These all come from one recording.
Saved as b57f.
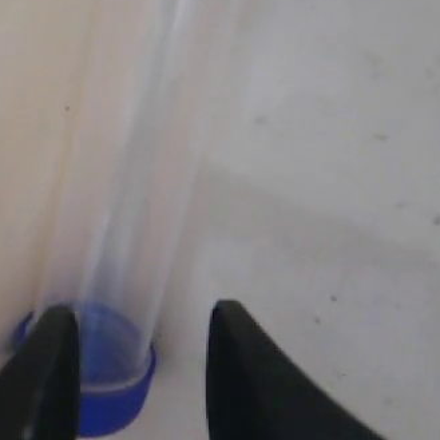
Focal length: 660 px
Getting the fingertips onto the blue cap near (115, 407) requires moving 0.6cm to the left, 3.6cm down and 2.9cm forward.
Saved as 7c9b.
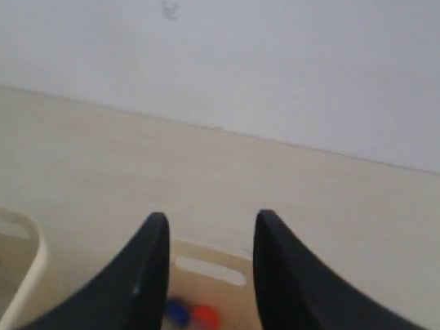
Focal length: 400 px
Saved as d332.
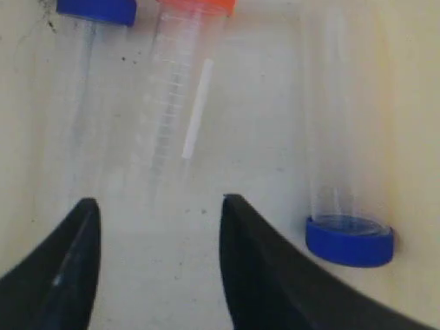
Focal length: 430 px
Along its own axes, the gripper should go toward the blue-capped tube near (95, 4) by 2.6cm to the left and 5.2cm up.
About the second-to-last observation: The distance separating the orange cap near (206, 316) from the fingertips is 40.7cm.
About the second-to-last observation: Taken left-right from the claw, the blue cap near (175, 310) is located 4.1cm to the left.
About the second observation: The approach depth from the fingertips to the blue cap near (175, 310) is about 27.5cm.
